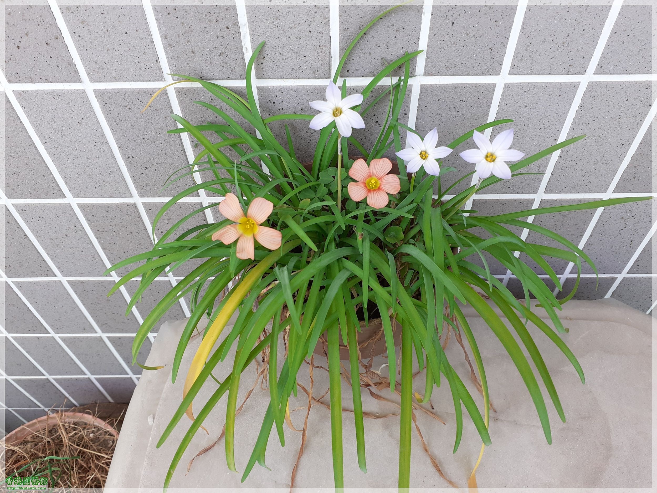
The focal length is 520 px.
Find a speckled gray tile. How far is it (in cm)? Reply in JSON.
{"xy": [73, 142], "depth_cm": 36.8}
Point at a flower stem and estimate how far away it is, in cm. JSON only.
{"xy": [339, 171], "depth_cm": 27.3}
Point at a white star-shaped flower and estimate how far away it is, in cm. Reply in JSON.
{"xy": [493, 155], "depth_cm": 25.9}
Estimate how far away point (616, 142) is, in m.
0.362
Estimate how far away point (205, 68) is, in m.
0.332
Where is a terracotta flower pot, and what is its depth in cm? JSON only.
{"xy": [364, 340], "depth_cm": 33.3}
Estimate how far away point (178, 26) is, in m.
0.316
